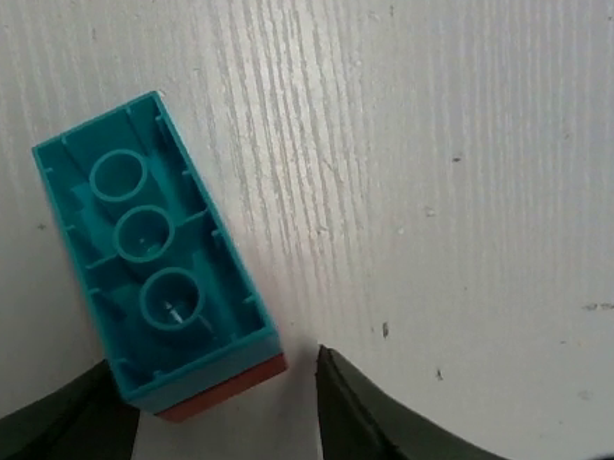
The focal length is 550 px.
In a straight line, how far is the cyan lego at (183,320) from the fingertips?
1.7 in
